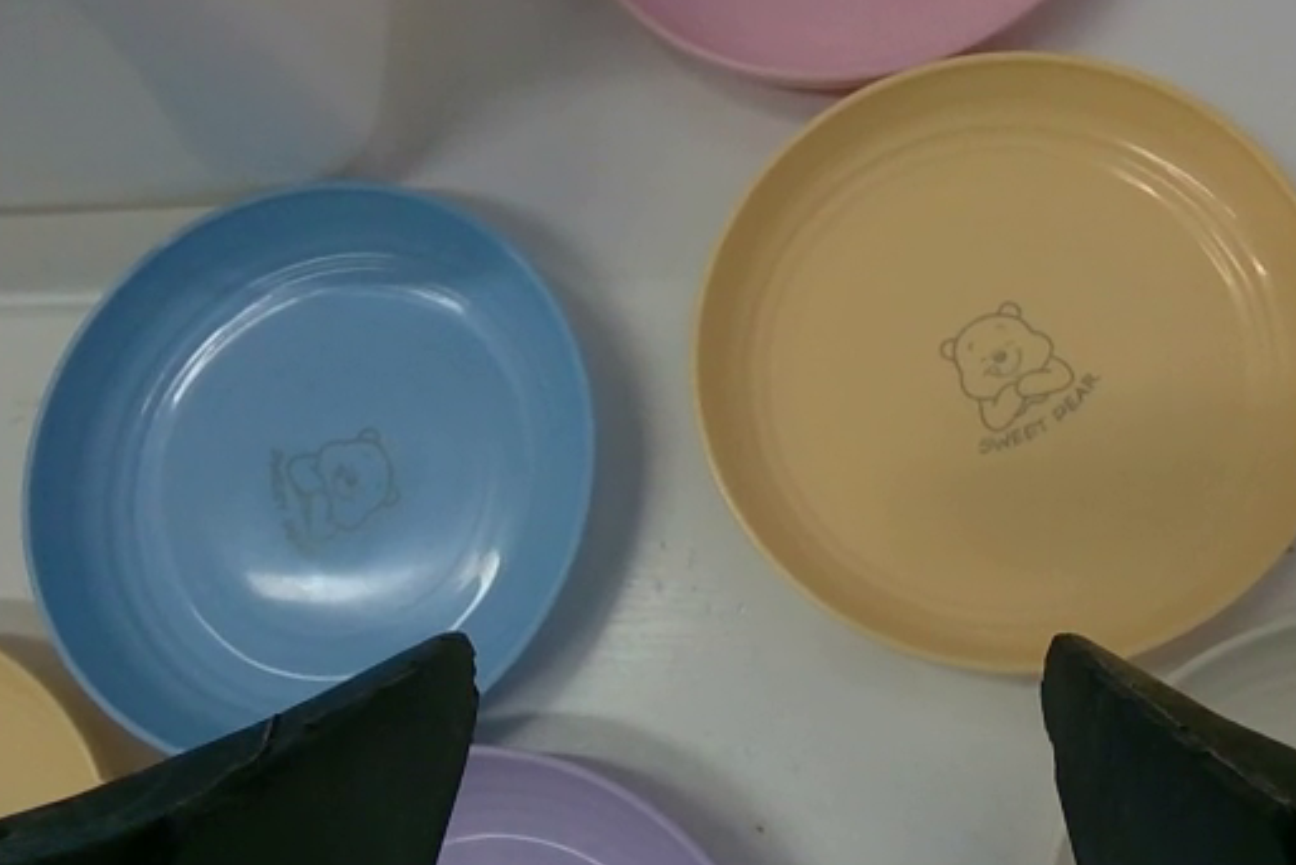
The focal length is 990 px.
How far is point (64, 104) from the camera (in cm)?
28.3
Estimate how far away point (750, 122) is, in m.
0.351
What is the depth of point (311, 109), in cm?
30.8
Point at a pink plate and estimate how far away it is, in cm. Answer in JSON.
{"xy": [782, 8], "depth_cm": 35.6}
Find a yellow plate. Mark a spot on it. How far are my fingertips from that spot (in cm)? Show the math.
Where the fingertips would meet: pixel (754, 657), depth ≈ 14.9 cm
Yellow plate: pixel (1024, 344), depth ≈ 32.4 cm
Ahead = object depth − fingertip depth = 32.4 − 14.9 = 17.5 cm
Right of the fingertips ≈ 8.2 cm
Down from the fingertips ≈ -8.1 cm
Distance = √(ahead² + right² + down²) = √(17.5² + 8.2² + (-8.1)²) = 21.0 cm
